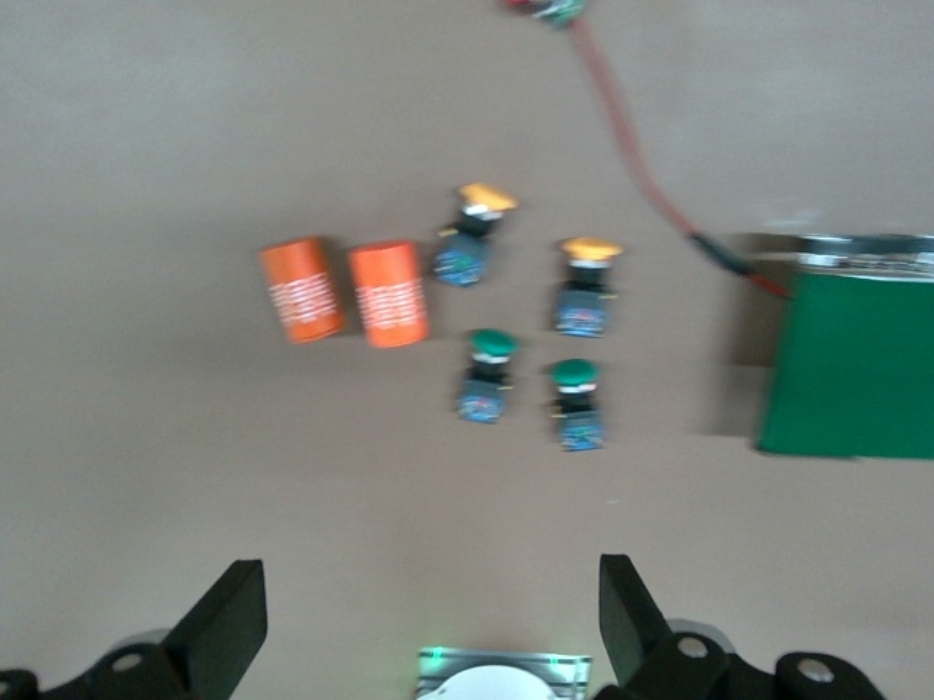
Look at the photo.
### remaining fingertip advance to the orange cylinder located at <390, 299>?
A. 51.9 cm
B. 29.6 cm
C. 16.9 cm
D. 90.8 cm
B.

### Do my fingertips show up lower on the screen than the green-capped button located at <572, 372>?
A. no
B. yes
B.

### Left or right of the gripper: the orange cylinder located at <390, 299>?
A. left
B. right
A.

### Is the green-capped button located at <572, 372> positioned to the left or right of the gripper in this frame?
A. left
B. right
B.

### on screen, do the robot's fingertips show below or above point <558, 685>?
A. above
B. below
A.

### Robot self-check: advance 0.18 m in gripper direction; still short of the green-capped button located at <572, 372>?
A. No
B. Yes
B.

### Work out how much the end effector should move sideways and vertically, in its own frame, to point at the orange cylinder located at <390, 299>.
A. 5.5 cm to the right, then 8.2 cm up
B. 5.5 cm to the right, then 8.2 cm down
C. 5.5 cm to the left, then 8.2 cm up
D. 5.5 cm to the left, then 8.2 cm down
C.

